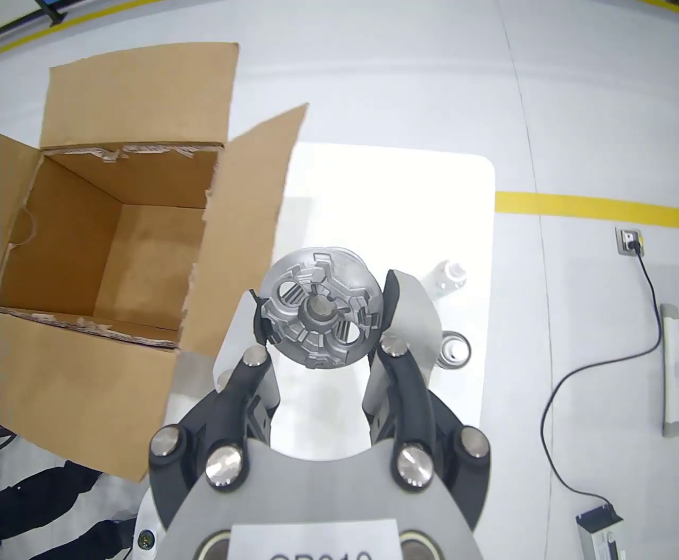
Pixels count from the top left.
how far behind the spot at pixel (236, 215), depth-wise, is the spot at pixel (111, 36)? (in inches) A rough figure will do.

52

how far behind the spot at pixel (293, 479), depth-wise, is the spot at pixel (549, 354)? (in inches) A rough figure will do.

30

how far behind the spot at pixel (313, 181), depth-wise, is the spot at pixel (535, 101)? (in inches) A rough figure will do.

26

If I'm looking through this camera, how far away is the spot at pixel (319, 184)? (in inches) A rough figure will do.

17

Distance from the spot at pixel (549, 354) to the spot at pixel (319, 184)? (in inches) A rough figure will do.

37

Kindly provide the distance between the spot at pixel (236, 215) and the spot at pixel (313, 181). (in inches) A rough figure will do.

10

